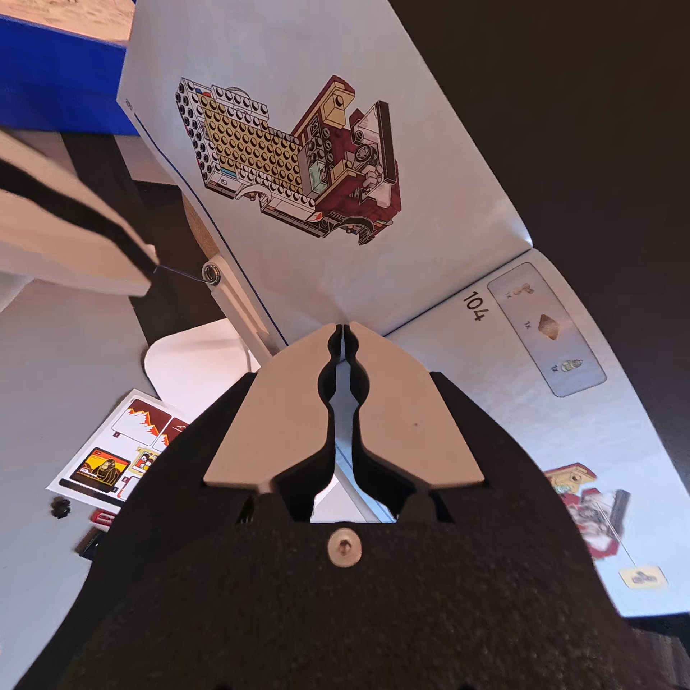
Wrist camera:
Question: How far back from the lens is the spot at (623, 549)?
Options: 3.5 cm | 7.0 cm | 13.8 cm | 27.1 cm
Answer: 13.8 cm

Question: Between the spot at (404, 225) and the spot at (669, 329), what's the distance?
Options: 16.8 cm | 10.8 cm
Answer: 10.8 cm

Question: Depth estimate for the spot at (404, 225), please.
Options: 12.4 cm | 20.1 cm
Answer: 12.4 cm

